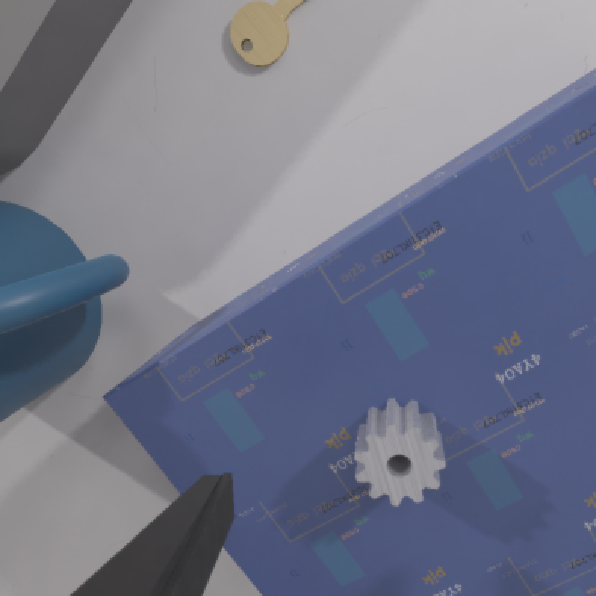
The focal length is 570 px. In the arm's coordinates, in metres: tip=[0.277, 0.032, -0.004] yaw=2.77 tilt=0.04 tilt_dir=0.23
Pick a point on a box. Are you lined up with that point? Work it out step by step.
Box: at (536, 377)
Where the gripper would land: (417, 457)
Gap right in the picture ≈ 0.030 m
Gap up in the picture ≈ 0.015 m
Picture right, in the arm's axes = (cos(yaw), sin(yaw)) = (cos(2.77), sin(2.77)) = (-0.932, 0.363)
Picture up, in the arm's axes = (-sin(yaw), cos(yaw)) = (-0.363, -0.932)
Move = gap right × picture right + gap up × picture up = 0.030 × (-0.932, 0.363) + 0.015 × (-0.363, -0.932) = (-0.033, -0.003) m
Target = tip + move = (0.277, 0.032) + (-0.033, -0.003) = (0.244, 0.029) m
Distance to move = √((-0.033)² + (-0.003)²) = 0.033 m
Lined up (within 0.02 m)? 0.033 ≥ 0.02, so no
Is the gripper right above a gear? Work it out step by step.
Gear: at (398, 442)
Where the gripper would land: (417, 457)
Gap right in the picture ≈ -0.005 m
Gap up in the picture ≈ 0.004 m
Picture right, in the arm's axes = (cos(yaw), sin(yaw)) = (cos(2.77), sin(2.77)) = (-0.932, 0.363)
Picture up, in the arm's axes = (-sin(yaw), cos(yaw)) = (-0.363, -0.932)
Move = gap right × picture right + gap up × picture up = -0.005 × (-0.932, 0.363) + 0.004 × (-0.363, -0.932) = (0.003, -0.006) m
Target = tip + move = (0.277, 0.032) + (0.003, -0.006) = (0.280, 0.026) m
Distance to move = √(0.003² + (-0.006)²) = 0.007 m
Lined up (within 0.02 m)? 0.007 < 0.02, so yes
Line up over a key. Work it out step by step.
Key: at (270, 23)
Where the gripper would land: (417, 457)
Gap right in the picture ≈ -0.048 m
Gap up in the picture ≈ 0.108 m
Picture right, in the arm's axes = (cos(yaw), sin(yaw)) = (cos(2.77), sin(2.77)) = (-0.932, 0.363)
Picture up, in the arm's axes = (-sin(yaw), cos(yaw)) = (-0.363, -0.932)
Move = gap right × picture right + gap up × picture up = -0.048 × (-0.932, 0.363) + 0.108 × (-0.363, -0.932) = (0.006, -0.118) m
Target = tip + move = (0.277, 0.032) + (0.006, -0.118) = (0.283, -0.086) m
Distance to move = √(0.006² + (-0.118)²) = 0.118 m
Already lined up (within 0.02 m)? 0.118 ≥ 0.02, so no
